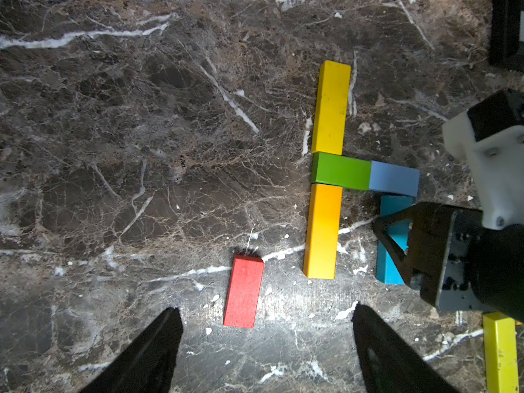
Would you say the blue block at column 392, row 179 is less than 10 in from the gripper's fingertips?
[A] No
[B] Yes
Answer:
[B] Yes
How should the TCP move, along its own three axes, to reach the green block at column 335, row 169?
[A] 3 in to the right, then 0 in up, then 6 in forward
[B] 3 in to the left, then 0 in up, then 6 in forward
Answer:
[A] 3 in to the right, then 0 in up, then 6 in forward
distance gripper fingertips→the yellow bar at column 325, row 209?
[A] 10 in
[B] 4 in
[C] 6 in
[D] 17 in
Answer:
[C] 6 in
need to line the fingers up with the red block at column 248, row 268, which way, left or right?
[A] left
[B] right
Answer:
[A] left
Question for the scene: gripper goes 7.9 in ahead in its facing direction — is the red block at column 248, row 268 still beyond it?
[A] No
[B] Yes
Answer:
[A] No
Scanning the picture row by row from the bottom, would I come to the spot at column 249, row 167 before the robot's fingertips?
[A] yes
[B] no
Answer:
[B] no
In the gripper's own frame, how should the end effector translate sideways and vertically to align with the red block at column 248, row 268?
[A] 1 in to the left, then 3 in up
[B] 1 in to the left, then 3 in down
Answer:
[B] 1 in to the left, then 3 in down
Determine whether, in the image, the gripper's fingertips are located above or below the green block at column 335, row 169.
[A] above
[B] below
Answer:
[B] below
